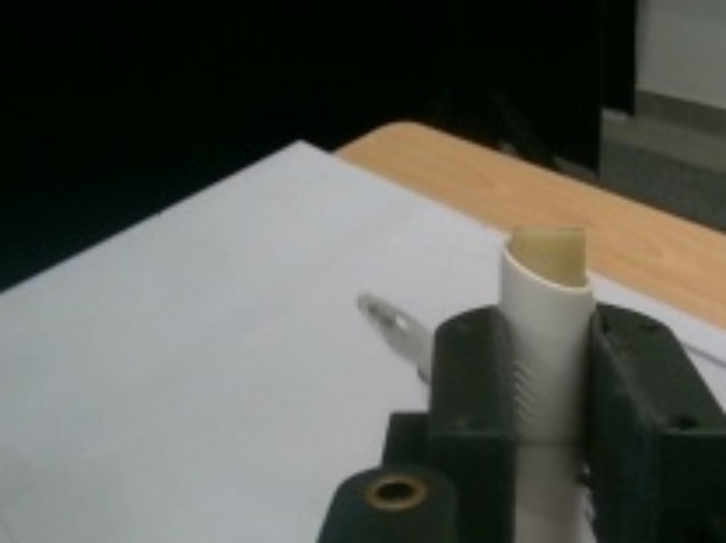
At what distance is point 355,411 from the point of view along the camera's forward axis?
367mm

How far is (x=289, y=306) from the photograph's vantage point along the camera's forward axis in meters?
0.448

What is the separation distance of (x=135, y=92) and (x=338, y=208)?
555 millimetres

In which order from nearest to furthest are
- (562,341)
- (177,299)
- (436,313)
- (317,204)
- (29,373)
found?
(562,341) → (436,313) → (29,373) → (177,299) → (317,204)

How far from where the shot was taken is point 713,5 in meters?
1.580

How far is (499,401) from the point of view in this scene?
0.079 m

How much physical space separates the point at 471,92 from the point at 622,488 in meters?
1.449

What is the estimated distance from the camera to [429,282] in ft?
1.443

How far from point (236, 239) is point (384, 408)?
19.7 centimetres

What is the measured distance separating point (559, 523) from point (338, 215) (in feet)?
1.405

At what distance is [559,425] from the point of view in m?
0.095

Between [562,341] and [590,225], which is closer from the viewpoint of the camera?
[562,341]

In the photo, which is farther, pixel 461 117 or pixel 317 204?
pixel 461 117

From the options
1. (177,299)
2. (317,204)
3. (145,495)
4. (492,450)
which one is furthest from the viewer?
(317,204)

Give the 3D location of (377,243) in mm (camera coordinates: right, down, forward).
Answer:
(10, -17, 482)

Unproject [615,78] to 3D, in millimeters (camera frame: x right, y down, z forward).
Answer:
(615, -470, 1820)

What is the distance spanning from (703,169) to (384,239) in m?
1.363

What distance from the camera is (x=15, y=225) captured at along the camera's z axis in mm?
932

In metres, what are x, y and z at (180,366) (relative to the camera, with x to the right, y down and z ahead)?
(-0.095, 0.051, 0.423)

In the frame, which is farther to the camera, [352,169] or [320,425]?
[352,169]

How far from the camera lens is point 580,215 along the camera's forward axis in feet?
1.631

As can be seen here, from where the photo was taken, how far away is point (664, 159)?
1678 millimetres

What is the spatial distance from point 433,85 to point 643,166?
0.578m
